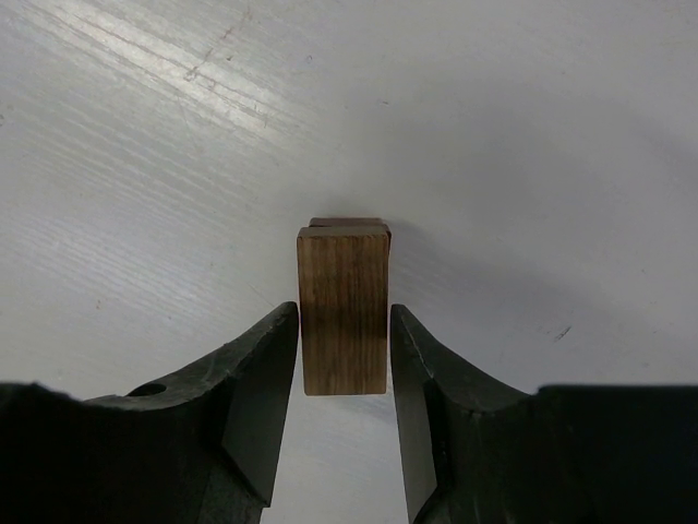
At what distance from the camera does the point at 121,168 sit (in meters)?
0.170

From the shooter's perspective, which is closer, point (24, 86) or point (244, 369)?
point (244, 369)

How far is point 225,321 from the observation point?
0.192 meters

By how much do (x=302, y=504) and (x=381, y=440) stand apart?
0.057 meters

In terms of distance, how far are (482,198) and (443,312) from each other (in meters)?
0.054

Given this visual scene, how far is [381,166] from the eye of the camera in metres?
0.175

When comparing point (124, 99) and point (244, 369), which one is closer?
point (244, 369)

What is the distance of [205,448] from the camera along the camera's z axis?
0.062 metres

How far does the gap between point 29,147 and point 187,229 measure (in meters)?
0.066

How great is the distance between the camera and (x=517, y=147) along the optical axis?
17.6 cm

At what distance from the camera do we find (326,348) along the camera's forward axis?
0.486ft

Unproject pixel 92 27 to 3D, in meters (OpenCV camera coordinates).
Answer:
(-0.098, -0.084, 0.155)

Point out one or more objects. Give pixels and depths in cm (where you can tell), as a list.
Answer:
- dark red block (347, 222)
- tan wood block (344, 311): 14.5 cm

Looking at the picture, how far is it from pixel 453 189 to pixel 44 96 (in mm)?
163

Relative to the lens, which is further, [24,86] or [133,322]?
[133,322]

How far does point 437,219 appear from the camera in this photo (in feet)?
0.600

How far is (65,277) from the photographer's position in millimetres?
182

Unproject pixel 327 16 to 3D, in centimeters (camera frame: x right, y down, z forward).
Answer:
(-1.2, -9.0, 15.8)
